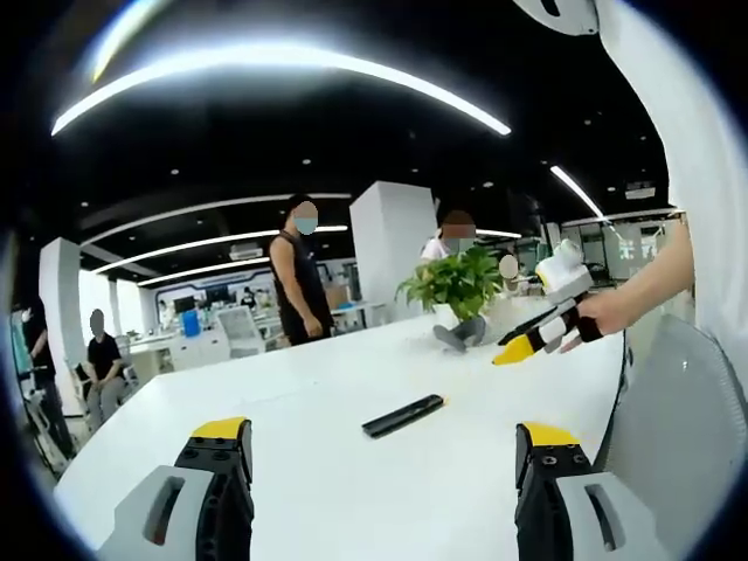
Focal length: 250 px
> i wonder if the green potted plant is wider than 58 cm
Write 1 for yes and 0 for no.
0
